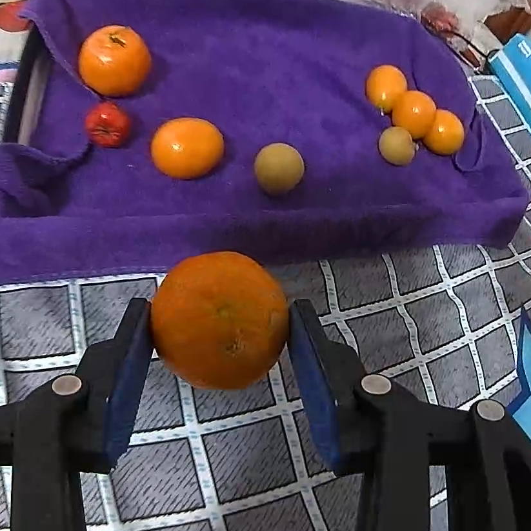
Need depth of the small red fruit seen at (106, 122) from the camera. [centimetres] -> It's 19.5 centimetres away.
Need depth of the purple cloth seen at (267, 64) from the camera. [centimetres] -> It's 27.3 centimetres away.
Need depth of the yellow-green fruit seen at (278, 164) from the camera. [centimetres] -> It's 20.1 centimetres away.
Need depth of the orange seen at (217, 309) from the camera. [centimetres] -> It's 10.3 centimetres away.
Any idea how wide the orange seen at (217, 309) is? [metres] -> Just about 0.039 metres.
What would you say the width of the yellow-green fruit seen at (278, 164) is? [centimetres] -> About 2.6 centimetres, judging by the image.
